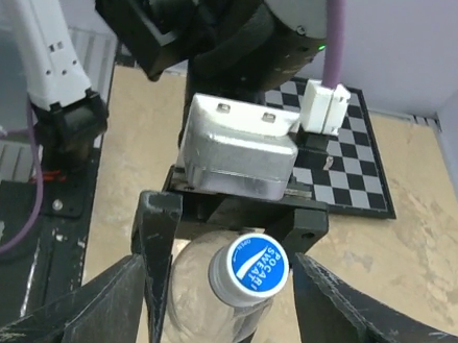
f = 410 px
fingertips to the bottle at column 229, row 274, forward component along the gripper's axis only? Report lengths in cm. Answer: 0.9 centimeters more.
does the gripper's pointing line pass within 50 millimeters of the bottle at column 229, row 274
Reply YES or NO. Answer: YES
